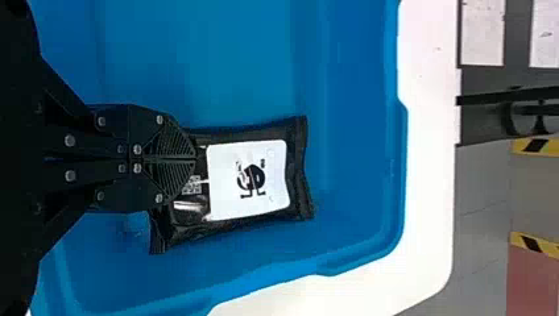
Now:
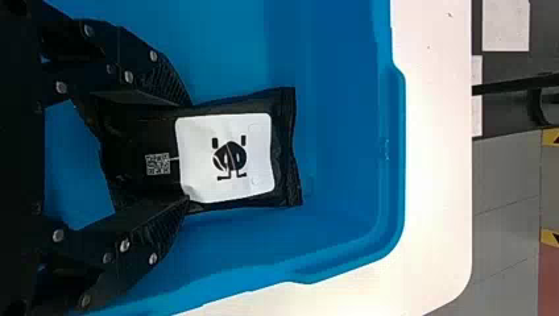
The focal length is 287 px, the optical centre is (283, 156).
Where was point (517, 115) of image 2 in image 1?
[491, 125]
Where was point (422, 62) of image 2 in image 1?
[416, 89]
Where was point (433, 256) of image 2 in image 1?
[421, 254]
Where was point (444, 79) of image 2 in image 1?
[433, 104]
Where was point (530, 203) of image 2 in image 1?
[502, 207]
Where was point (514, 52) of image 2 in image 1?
[490, 66]
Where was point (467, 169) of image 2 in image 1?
[450, 180]
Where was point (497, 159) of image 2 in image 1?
[473, 166]
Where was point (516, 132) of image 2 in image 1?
[490, 140]
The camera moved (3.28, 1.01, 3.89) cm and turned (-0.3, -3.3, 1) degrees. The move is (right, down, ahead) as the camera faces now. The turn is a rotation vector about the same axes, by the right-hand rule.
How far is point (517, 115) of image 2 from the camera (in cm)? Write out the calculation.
Match in image 1: (491, 125)
Lens distortion: small
Without the rotation = (491, 125) rotated by (0.3, 3.3, -1) degrees = (517, 118)
Parallax in y = 118 − 115 = 3 px, too small to triangulate
Depth by eye ≈ 156.8 cm
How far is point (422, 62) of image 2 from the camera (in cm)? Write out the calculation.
Match in image 1: (416, 89)
Lens distortion: small
Without the rotation = (416, 89) rotated by (0.3, 3.3, -1) degrees = (436, 83)
Parallax in y = 83 − 62 = 21 px
Pixels from centre = 83 − 156 = -73 px
Depth = (focal length × move down − pixels from centre × move ahead) ÷ parallax = (287 × 1.01 − (-73) × 3.89) ÷ 21 = (289.87 − (-283.97)) ÷ 21 = 573.84 ÷ 21 = 27.3 cm
